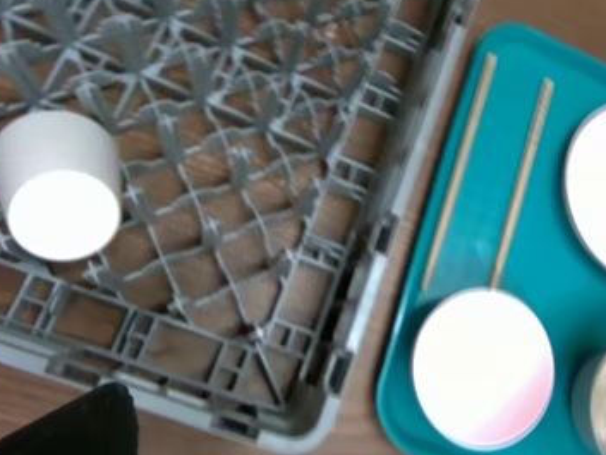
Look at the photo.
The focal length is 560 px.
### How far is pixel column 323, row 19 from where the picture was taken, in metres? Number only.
0.485

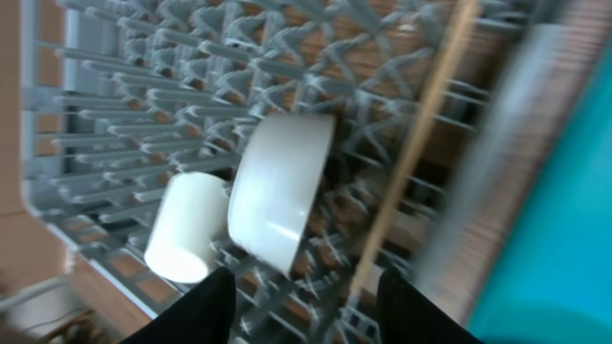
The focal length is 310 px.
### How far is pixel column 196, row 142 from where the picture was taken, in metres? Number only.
0.356

